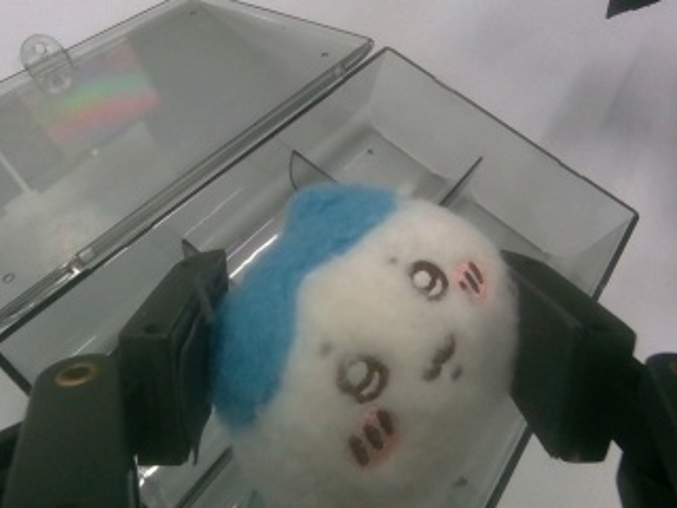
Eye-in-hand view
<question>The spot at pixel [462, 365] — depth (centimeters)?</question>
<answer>6.9 cm</answer>
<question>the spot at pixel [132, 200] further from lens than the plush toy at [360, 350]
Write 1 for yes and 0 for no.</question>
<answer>1</answer>
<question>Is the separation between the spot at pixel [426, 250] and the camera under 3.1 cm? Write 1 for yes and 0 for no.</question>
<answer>0</answer>
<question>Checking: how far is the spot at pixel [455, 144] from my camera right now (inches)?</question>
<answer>8.2 in</answer>
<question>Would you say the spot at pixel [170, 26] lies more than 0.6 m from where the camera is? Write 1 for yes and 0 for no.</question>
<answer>0</answer>
